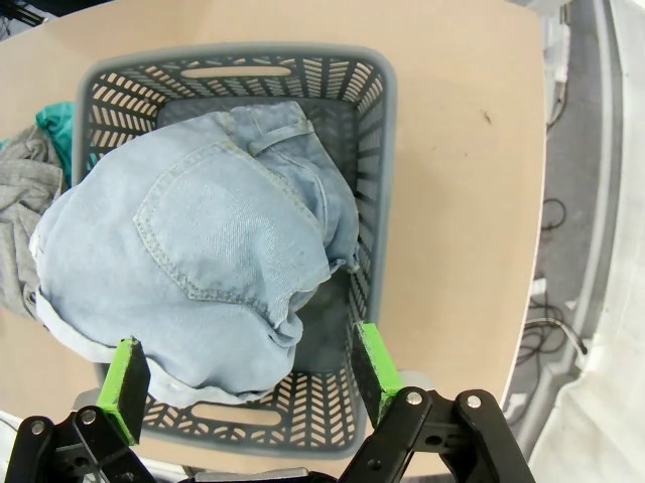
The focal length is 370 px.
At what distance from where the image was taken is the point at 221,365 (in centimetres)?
21.9

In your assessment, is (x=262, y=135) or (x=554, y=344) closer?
(x=262, y=135)

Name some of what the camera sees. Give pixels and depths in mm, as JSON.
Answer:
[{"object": "denim bottoms", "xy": [203, 262], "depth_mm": 202}]

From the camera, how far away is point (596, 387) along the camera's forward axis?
1188 mm

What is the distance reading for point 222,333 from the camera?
20.6cm

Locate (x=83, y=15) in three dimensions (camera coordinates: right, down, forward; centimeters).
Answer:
(-27.7, -27.0, 29.4)

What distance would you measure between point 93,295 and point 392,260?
26.4cm

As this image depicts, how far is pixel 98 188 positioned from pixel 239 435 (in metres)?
0.22

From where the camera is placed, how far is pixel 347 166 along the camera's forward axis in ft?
1.08

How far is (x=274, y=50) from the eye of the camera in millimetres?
200

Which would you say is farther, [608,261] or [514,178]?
[608,261]

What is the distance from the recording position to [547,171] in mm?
1194

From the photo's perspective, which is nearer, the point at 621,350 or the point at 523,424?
the point at 621,350

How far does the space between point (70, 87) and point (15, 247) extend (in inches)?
7.36

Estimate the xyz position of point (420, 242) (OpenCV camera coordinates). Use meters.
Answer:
(0.096, -0.006, 0.348)

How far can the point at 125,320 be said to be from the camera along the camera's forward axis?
0.20 m

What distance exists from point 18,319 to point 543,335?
172.4cm

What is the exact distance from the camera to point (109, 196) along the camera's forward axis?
0.663 ft
